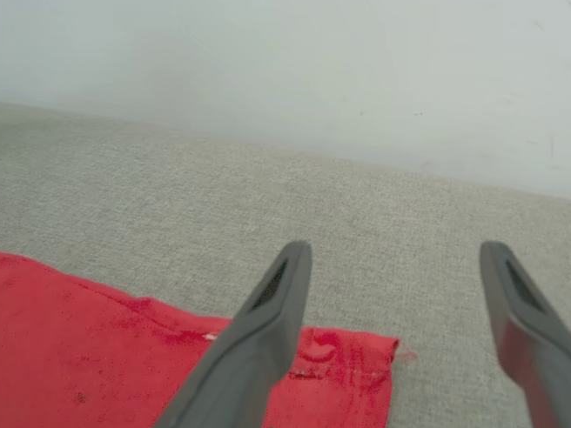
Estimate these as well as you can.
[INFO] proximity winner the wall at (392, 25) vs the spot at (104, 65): the wall at (392, 25)
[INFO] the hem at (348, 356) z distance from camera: 0.184 m
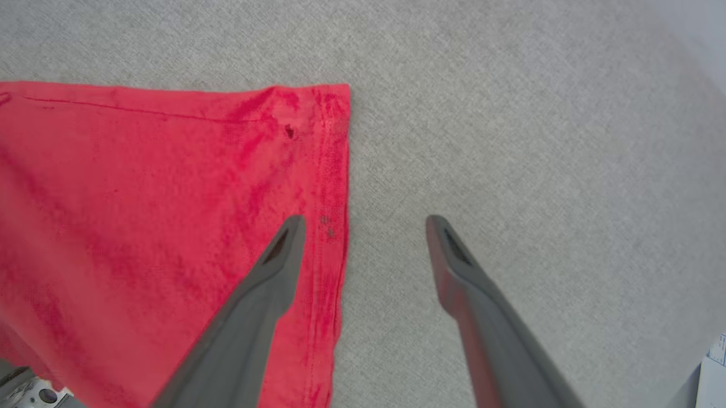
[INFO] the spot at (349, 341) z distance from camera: 0.205 m
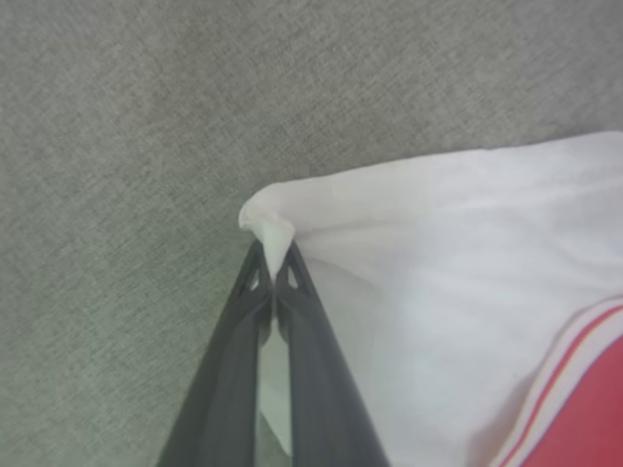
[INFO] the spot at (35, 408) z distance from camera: 0.104 m
